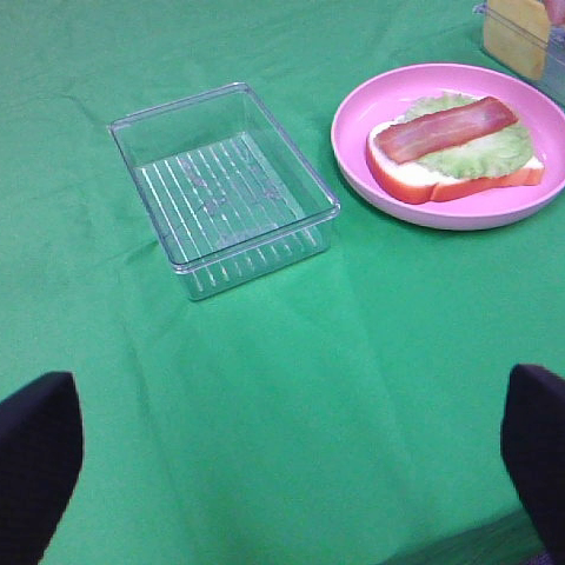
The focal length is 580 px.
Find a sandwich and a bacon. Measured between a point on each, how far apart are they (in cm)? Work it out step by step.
Sandwich: pixel (459, 146), depth: about 50.3 cm
Bacon: pixel (406, 141), depth: about 50.3 cm
Difference across the image: about 4.6 cm
Depth difference = 50.3 - 50.3 = 0.0 cm
Total distance = sqrt(difference across the image^2 + depth difference^2) = sqrt(4.6^2 + 0.0^2) = 4.6 cm
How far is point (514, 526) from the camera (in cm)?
33.6
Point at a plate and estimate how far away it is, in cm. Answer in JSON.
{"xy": [385, 94], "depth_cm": 57.3}
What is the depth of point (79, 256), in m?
0.475
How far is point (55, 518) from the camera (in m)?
0.109
